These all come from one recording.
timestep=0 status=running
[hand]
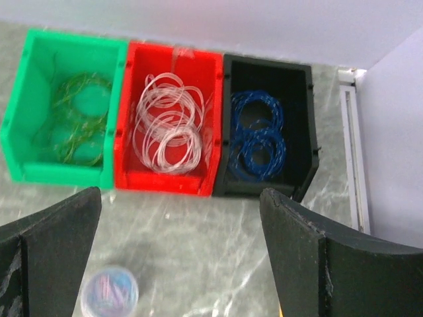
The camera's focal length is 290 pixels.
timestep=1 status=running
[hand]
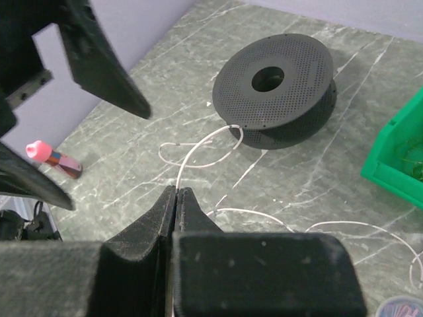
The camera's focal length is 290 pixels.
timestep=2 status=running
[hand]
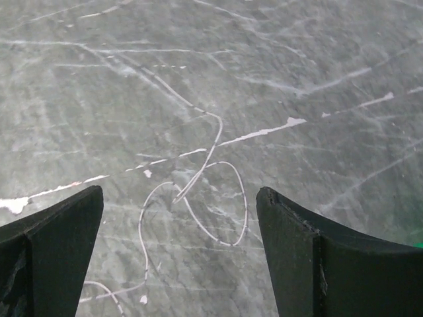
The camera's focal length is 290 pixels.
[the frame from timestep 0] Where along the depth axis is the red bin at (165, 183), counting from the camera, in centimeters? 35.2 cm
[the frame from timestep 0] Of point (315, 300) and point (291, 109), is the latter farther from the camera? Yes
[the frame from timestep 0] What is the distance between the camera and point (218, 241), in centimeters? 38.3 cm
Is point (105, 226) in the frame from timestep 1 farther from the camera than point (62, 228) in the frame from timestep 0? Yes
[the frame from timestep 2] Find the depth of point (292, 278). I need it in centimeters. 10.1 cm
